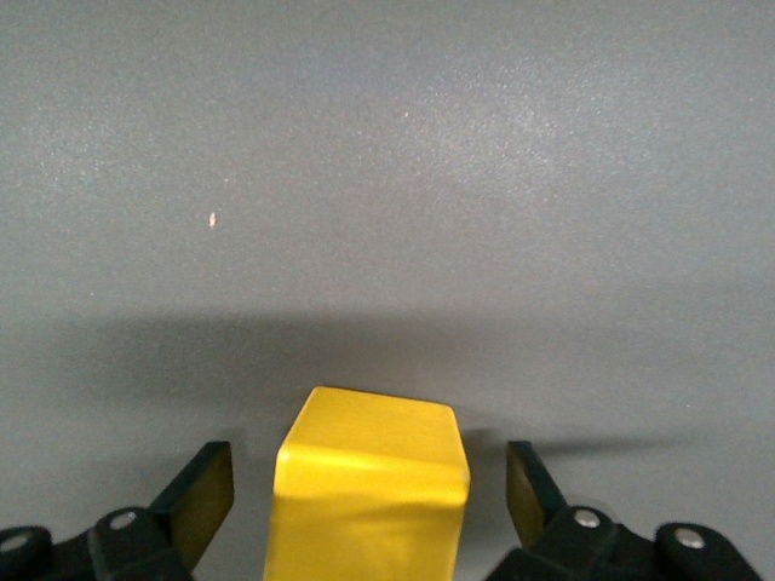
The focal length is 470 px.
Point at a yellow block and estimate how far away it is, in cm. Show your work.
Pixel: (372, 477)
Opposite edges: (275, 481), (465, 502)
Size in the image = √((465 - 275)² + (502 - 481)²) = 191 px
Actual size ≈ 4.6 cm
Depth = focal length · actual size / size in the image = 470 · 4.6 / 191 = 11.3 cm
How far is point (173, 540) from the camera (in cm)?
11.5
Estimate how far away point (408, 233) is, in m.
0.156
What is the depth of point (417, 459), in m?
0.116
